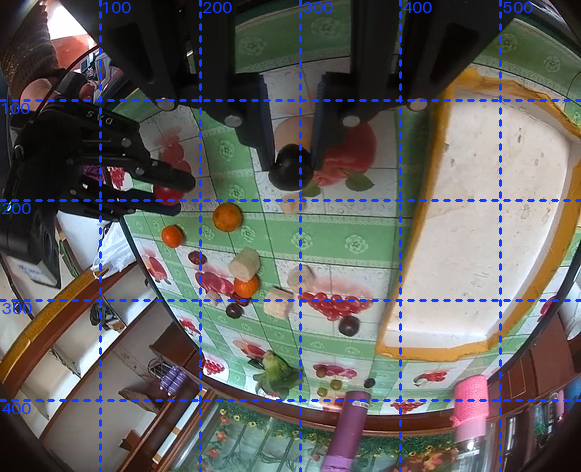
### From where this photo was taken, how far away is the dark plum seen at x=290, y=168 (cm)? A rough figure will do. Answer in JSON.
{"result_cm": 11}

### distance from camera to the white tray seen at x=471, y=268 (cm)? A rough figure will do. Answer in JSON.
{"result_cm": 18}

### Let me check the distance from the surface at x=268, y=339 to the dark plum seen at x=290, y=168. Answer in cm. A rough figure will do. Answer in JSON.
{"result_cm": 36}

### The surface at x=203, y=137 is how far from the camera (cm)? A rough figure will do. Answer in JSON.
{"result_cm": 22}

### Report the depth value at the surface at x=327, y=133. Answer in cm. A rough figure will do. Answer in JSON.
{"result_cm": 9}

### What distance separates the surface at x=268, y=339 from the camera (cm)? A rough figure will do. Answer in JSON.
{"result_cm": 37}

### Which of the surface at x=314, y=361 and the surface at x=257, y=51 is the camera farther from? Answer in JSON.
{"result": "surface at x=314, y=361"}

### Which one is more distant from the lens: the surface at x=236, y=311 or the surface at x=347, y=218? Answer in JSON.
{"result": "surface at x=236, y=311"}

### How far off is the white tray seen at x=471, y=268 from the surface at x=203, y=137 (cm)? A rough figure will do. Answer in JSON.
{"result_cm": 32}

